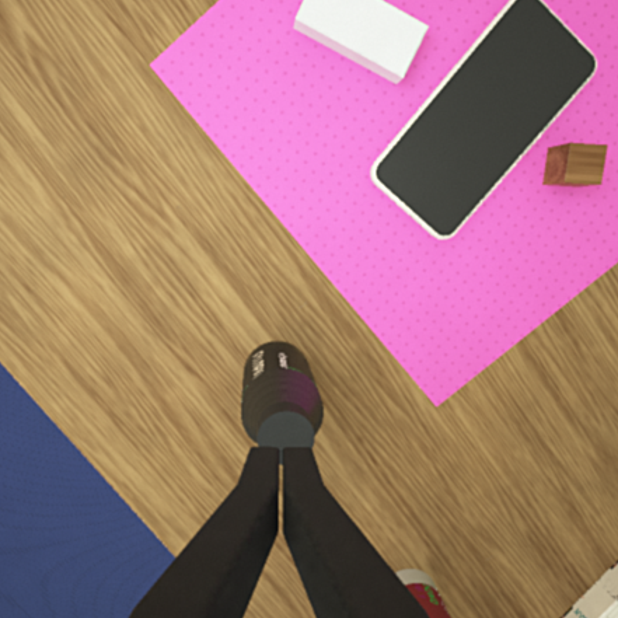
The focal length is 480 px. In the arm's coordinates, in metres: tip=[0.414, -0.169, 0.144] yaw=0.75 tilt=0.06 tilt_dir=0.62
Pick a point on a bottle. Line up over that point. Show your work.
Bottle: at (280, 398)
Spot straight below the gripper: (265, 322)
Error right in the image ≈ 0.006 m
Error up in the image ≈ -0.022 m
Image right, in the arm's axes = (cos(yaw), sin(yaw)) = (cos(0.75), sin(0.75)) = (0.732, 0.682)
Image up, in the arm's axes = (-sin(yaw), cos(yaw)) = (-0.682, 0.732)
Move = error right × image right + error up × image up = 0.006 × (0.732, 0.682) + (-0.022) × (-0.682, 0.732) = (0.019, -0.012) m
Goal = tip + move = (0.414, -0.169) + (0.019, -0.012) = (0.433, -0.181) m
Distance to move = √(0.019² + (-0.012)²) = 0.022 m
Lined up already (within 0.02 m)? 0.022 ≥ 0.02, so no
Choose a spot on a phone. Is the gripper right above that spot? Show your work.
Phone: at (484, 115)
Spot straight below the gripper: (265, 322)
Error right in the image ≈ 0.146 m
Error up in the image ≈ 0.142 m
Image right, in the arm's axes = (cos(yaw), sin(yaw)) = (cos(0.75), sin(0.75)) = (0.732, 0.682)
Image up, in the arm's axes = (-sin(yaw), cos(yaw)) = (-0.682, 0.732)
Move = error right × image right + error up × image up = 0.146 × (0.732, 0.682) + 0.142 × (-0.682, 0.732) = (0.010, 0.204) m
Goal = tip + move = (0.414, -0.169) + (0.010, 0.204) = (0.424, 0.035) m
Distance to move = √(0.010² + 0.204²) = 0.204 m
Lined up (within 0.02 m)? 0.204 ≥ 0.02, so no
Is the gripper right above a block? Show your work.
Block: at (359, 25)
Spot straight below the gripper: (265, 322)
Error right in the image ≈ 0.058 m
Error up in the image ≈ 0.191 m
Image right, in the arm's axes = (cos(yaw), sin(yaw)) = (cos(0.75), sin(0.75)) = (0.732, 0.682)
Image up, in the arm's axes = (-sin(yaw), cos(yaw)) = (-0.682, 0.732)
Move = error right × image right + error up × image up = 0.058 × (0.732, 0.682) + 0.191 × (-0.682, 0.732) = (-0.088, 0.179) m
Goal = tip + move = (0.414, -0.169) + (-0.088, 0.179) = (0.326, 0.010) m
Distance to move = √((-0.088)² + 0.179²) = 0.199 m
Lined up (within 0.02 m)? 0.199 ≥ 0.02, so no
